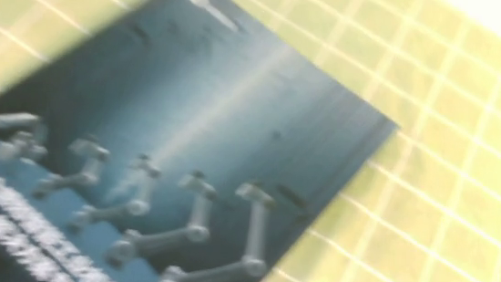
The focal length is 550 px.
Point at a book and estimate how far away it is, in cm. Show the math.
Pixel: (130, 187)
Edge pixels: (29, 75), (261, 280)
Apparent span = sqrt((261 - 29)**2 + (280 - 75)**2) = 310 px
Real span ~ 20.8 cm
Distance = focal length * real span / apparent span = 550 * 20.8 / 310 = 36.9 cm
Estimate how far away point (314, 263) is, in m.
0.369
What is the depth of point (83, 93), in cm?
38.2
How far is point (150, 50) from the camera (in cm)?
40.9
